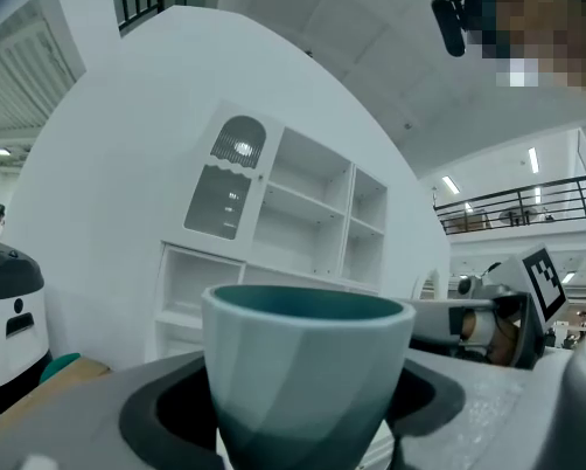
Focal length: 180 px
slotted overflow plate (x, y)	slotted overflow plate not visible
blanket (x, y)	blanket not visible
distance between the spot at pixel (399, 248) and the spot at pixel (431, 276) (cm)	61.5
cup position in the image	(305, 380)
